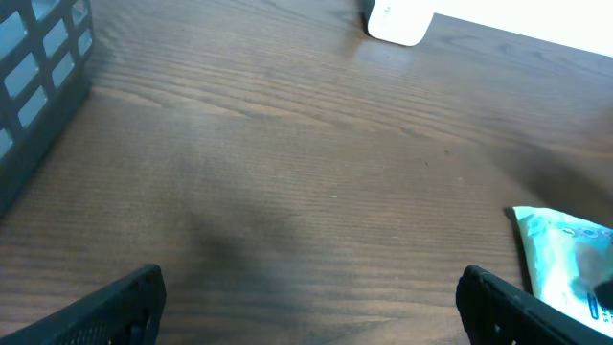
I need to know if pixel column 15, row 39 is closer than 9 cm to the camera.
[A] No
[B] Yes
[A]
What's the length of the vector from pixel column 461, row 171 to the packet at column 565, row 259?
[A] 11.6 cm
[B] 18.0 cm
[A]
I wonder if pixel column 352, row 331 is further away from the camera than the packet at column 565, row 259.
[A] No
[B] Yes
[A]
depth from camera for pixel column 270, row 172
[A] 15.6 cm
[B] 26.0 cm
[B]
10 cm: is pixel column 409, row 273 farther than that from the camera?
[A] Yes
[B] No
[A]
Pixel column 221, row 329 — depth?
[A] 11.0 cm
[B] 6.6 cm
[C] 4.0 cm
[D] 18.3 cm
[D]
